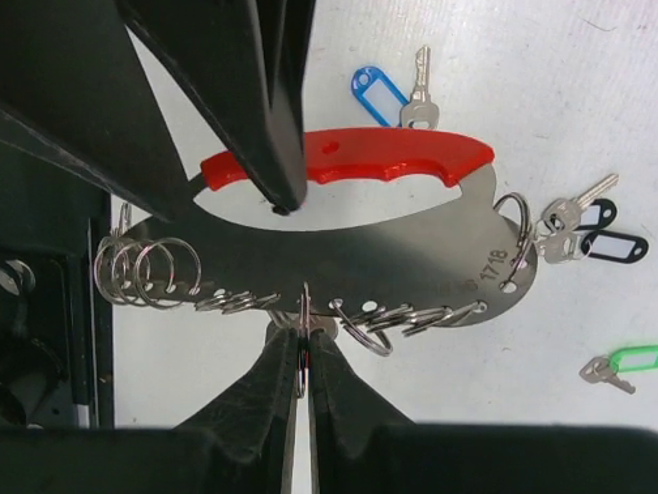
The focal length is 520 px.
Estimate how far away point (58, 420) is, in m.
0.441
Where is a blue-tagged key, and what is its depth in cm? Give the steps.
Pixel: (372, 88)
Opposite edges: (357, 71), (399, 117)
Apparent size = √((399 − 357)² + (117 − 71)²) = 62 px
Real size ≈ 3.9 cm
Distance = focal length × real size ÷ apparent size = 520 × 3.9 ÷ 62 = 32.7 cm
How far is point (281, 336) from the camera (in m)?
0.132
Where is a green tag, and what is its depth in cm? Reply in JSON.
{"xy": [645, 357], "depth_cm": 40.2}
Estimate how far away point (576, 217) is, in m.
0.351
